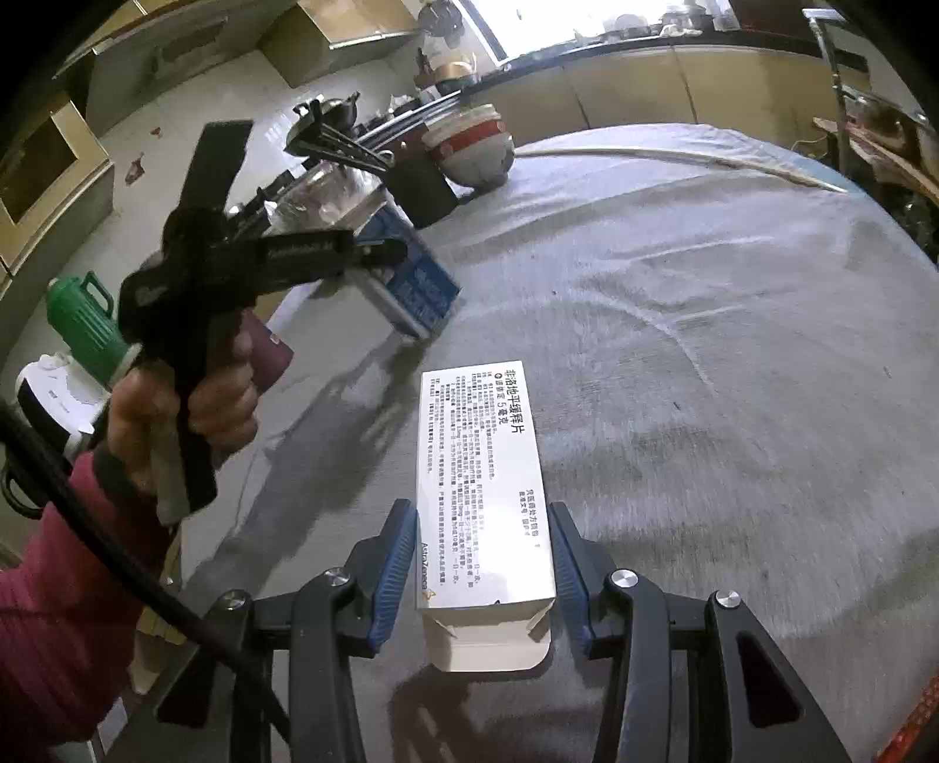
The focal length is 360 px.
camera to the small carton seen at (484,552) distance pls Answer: Approx. 105 millimetres
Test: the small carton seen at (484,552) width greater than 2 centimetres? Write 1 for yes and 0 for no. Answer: 1
